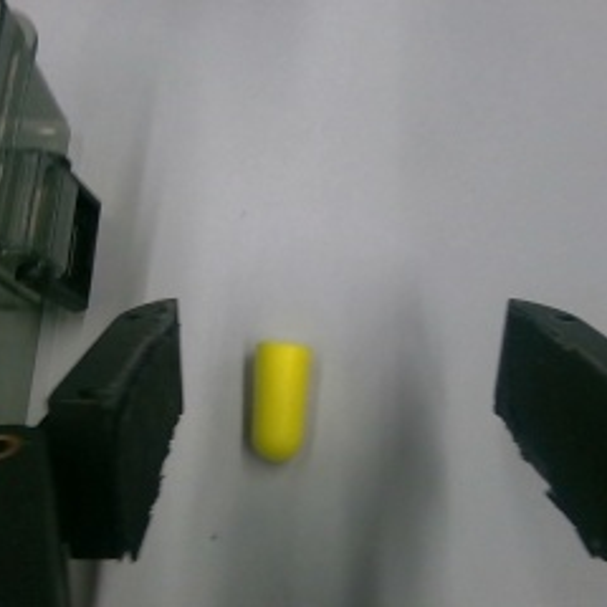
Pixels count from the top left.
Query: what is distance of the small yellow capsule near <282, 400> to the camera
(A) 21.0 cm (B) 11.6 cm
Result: B
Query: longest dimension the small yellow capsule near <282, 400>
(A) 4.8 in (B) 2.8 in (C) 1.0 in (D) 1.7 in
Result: C
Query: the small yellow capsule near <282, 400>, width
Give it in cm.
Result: 1.1 cm
